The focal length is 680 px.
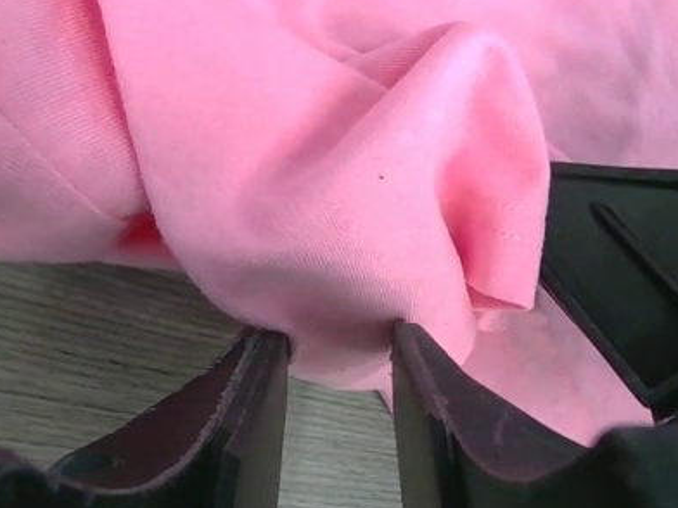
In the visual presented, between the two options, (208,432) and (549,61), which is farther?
(549,61)

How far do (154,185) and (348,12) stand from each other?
0.087 meters

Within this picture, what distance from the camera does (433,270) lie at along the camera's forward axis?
147 mm

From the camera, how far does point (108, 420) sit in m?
0.151

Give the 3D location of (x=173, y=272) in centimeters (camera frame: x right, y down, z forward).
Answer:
(-3.9, 0.4, 16.0)

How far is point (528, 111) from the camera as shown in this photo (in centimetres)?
15.9

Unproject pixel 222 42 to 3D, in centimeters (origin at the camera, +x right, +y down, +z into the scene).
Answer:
(-2.3, -4.2, 13.6)

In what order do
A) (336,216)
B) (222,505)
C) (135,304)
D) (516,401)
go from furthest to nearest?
1. (516,401)
2. (135,304)
3. (336,216)
4. (222,505)

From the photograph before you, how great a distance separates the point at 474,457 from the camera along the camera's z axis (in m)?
0.073

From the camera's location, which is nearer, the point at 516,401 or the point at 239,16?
the point at 239,16

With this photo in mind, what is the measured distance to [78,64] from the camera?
0.401 feet

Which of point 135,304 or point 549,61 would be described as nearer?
point 135,304

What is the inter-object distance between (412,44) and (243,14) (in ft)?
0.131

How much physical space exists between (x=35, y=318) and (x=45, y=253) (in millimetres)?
16

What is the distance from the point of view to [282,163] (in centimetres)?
13.5

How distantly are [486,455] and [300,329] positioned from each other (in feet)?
0.235

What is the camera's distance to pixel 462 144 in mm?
156

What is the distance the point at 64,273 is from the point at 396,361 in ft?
0.246

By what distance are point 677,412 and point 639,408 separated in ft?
0.346

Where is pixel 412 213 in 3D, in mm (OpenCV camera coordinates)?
(15, -8, 140)

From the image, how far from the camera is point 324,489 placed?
180 millimetres

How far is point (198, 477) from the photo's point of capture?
0.219 feet

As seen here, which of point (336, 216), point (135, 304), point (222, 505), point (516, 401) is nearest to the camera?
point (222, 505)
